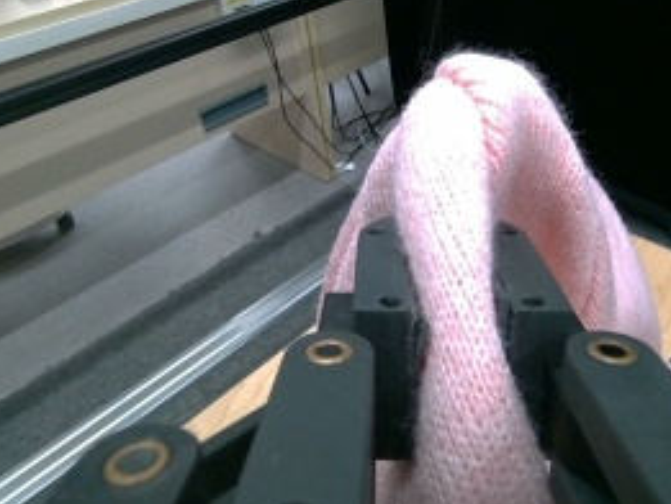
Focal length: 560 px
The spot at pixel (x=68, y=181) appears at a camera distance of 4.3 feet.
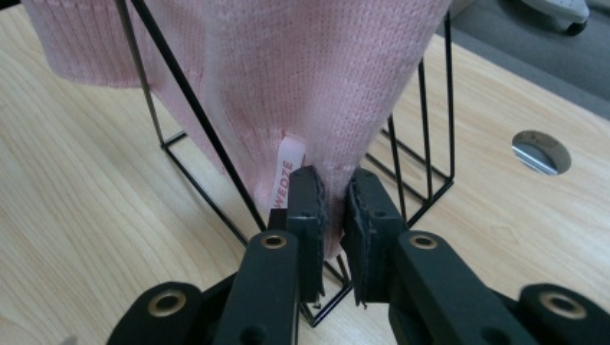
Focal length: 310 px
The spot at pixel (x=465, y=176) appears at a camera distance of 0.9 feet.
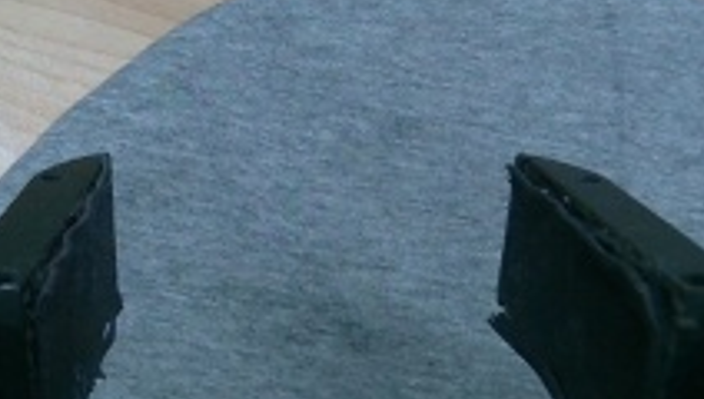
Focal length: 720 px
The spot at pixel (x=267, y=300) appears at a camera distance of 0.4 feet.
